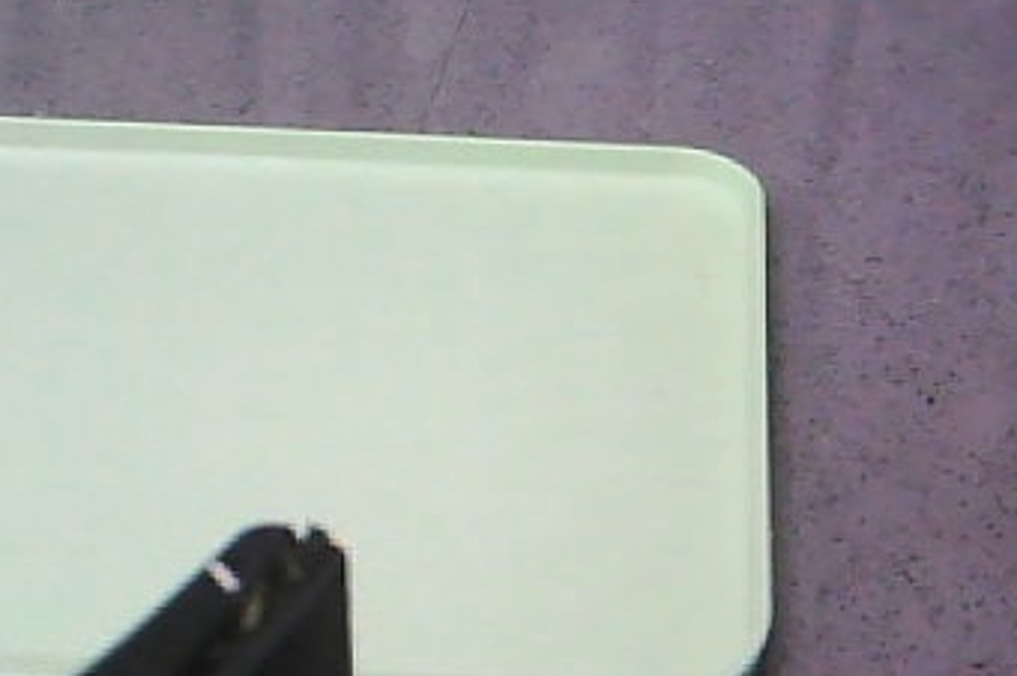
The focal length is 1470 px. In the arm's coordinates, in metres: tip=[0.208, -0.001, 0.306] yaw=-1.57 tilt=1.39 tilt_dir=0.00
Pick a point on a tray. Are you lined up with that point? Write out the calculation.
Tray: at (222, 402)
Going straight down, the gripper lands: below the image
Offset right in the image ≈ -0.138 m
Offset up in the image ≈ 0.264 m
Image right, in the arm's axes = (cos(yaw), sin(yaw)) = (cos(-1.57), sin(-1.57)) = (0.001, -1.000)
Image up, in the arm's axes = (-sin(yaw), cos(yaw)) = (1.000, 0.001)
Move = offset right · image right + offset up · image up = -0.138 · (0.001, -1.000) + 0.264 · (1.000, 0.001) = (0.264, 0.138) m
Target = tip + move = (0.208, -0.001) + (0.264, 0.138) = (0.472, 0.137) m
Length of the move = √(0.264² + 0.138²) = 0.298 m
Lined up (within 0.02 m)? 0.298 ≥ 0.02, so no
